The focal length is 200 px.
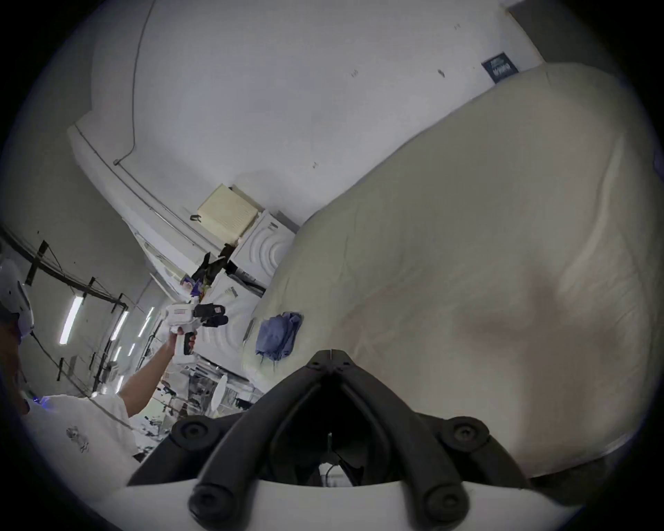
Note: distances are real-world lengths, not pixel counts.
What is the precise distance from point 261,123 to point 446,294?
1465mm

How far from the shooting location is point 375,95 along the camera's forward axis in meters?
0.760

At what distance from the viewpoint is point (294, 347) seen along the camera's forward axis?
52.1 cm

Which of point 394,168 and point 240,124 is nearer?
point 394,168

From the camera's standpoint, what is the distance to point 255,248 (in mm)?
1437

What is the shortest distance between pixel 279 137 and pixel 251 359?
1.348 metres

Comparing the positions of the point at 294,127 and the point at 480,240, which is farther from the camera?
the point at 294,127

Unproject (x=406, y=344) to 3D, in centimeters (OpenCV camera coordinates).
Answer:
(11.1, 11.7, 26.7)

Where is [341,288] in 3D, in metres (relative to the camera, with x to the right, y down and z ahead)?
(0.026, 0.061, 0.518)

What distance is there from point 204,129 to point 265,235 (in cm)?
112.7

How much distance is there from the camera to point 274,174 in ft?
4.622

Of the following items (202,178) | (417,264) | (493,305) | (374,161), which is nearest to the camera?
(493,305)

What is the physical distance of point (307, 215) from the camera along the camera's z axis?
5.414ft

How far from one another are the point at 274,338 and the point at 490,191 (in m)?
0.678

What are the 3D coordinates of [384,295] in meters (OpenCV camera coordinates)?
(0.102, 0.057, 0.375)

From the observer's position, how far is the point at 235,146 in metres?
1.276

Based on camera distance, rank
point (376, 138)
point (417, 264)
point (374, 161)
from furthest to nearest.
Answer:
point (374, 161)
point (376, 138)
point (417, 264)

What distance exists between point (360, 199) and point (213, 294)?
1081 millimetres

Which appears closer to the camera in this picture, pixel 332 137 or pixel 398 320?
pixel 398 320

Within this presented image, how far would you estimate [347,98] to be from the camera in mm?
817

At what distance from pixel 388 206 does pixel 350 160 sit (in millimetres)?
721

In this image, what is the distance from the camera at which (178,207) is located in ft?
5.922

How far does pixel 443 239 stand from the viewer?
0.325 meters
